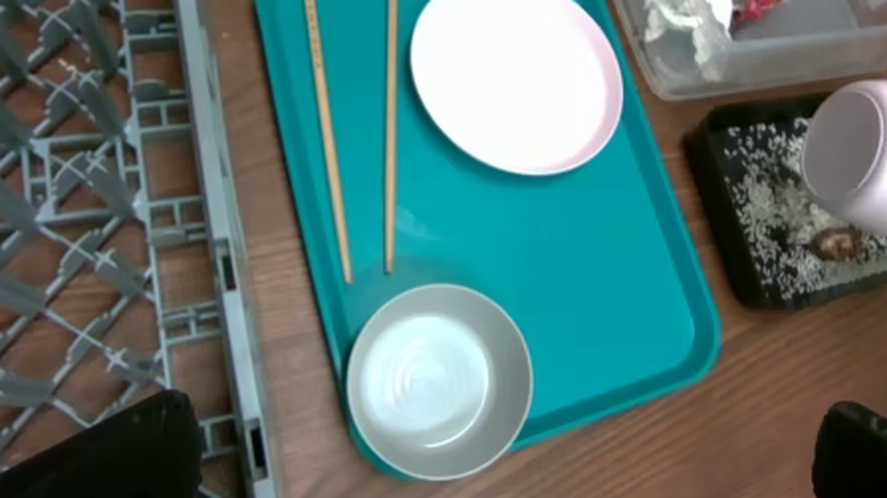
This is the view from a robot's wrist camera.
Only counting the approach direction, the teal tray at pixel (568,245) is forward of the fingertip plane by 15.0 inches.
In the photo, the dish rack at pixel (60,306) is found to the left of the gripper.
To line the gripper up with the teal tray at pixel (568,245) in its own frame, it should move 1.9 inches right and 7.5 inches down.
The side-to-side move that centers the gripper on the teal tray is 1.9 inches right.
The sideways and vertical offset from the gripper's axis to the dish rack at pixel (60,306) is 10.7 inches left and 6.2 inches down.
